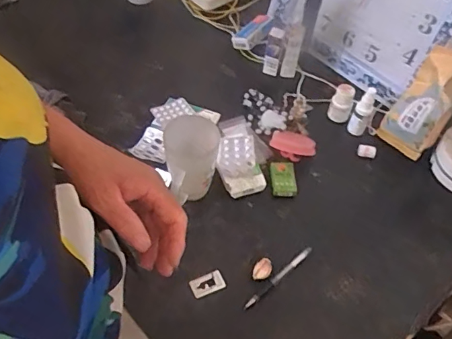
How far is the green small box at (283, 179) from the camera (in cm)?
76.8
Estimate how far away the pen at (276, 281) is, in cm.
66.4
